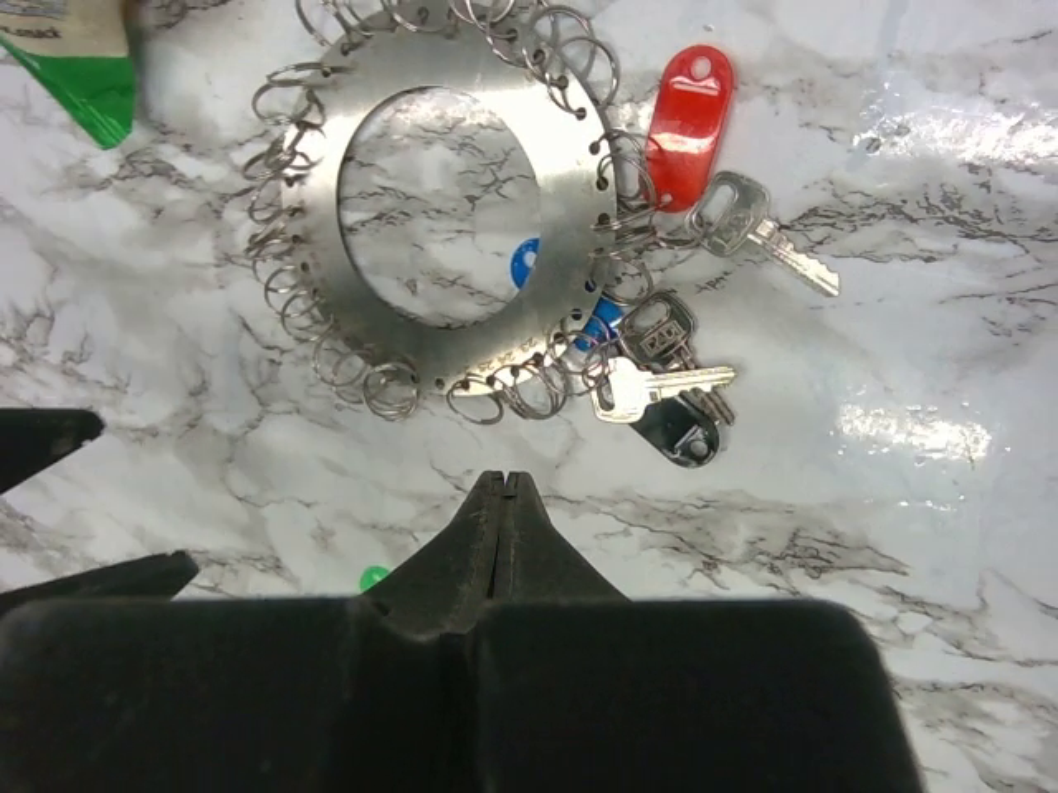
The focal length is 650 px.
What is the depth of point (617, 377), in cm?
23.8
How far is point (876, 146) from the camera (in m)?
0.19
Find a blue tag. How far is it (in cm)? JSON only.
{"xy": [600, 329], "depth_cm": 23.3}
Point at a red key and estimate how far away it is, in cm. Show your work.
Location: (700, 75)
Opposite edges: (654, 119), (719, 137)
Span in pixels = √((719 - 654)² + (137 - 119)²) = 67 px
Real span ≈ 2.1 cm
Distance = focal length × real span / span in pixels = 650 × 2.1 / 67 = 20.4 cm
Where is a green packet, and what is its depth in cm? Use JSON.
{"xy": [71, 42], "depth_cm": 23.3}
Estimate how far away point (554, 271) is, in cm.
23.1
